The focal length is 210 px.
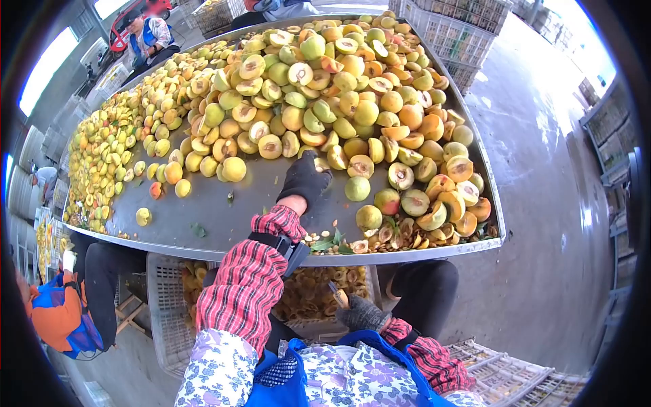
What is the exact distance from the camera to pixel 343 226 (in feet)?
1.478

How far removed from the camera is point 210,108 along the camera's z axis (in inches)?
17.01

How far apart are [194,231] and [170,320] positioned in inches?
21.30

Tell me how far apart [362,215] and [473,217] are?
0.861 feet

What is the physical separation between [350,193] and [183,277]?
82.3cm

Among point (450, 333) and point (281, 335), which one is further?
point (450, 333)

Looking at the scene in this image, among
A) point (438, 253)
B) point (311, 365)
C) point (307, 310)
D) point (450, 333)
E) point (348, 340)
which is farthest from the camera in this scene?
point (450, 333)

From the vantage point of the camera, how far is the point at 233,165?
463 millimetres

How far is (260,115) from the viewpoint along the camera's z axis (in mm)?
491

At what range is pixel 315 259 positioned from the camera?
387mm

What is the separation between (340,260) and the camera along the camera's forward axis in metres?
0.384

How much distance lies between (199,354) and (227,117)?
56.0cm

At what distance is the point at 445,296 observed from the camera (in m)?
0.326

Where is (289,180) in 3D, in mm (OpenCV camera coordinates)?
(-65, -37, 384)

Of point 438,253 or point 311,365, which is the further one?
point 438,253

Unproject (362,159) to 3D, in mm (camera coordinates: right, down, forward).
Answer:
(83, -90, 452)

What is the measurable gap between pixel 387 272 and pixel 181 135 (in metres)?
0.976

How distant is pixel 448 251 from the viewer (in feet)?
1.191

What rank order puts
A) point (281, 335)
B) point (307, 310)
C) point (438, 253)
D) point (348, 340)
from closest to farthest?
point (348, 340), point (438, 253), point (281, 335), point (307, 310)

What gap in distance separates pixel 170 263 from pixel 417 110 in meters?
1.076

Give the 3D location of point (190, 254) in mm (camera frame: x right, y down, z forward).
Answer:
(-314, 126, 404)

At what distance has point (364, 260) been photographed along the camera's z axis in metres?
0.379

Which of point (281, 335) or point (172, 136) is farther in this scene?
point (172, 136)
